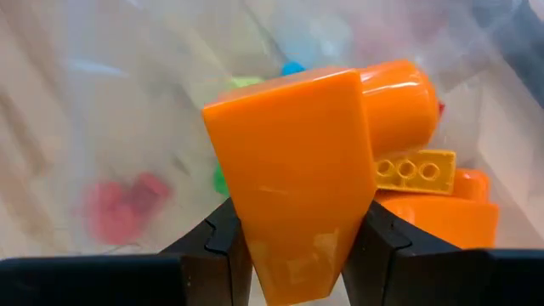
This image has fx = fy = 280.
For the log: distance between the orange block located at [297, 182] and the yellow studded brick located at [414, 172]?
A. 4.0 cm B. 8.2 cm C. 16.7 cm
C

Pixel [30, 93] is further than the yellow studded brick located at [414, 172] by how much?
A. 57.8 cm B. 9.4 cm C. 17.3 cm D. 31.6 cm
B

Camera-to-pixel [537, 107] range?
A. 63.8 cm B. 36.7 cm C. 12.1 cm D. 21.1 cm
D

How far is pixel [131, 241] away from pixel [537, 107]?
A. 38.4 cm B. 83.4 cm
A

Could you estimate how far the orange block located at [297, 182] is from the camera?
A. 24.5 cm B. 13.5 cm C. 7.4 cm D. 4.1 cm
C

